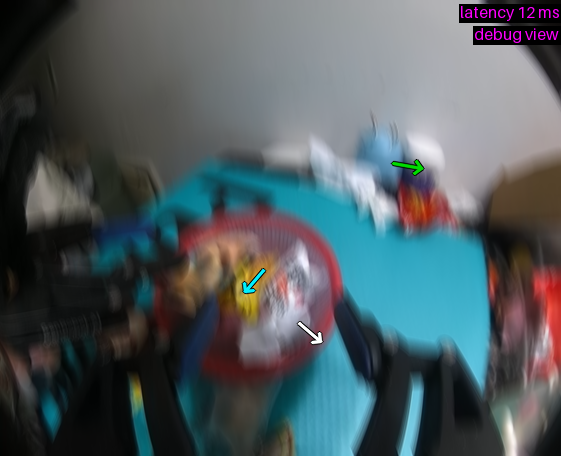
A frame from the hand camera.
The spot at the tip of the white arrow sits 146 mm from the camera.
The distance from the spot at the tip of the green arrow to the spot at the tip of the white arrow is 301 mm.
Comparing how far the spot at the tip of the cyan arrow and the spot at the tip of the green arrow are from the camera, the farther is the spot at the tip of the green arrow.
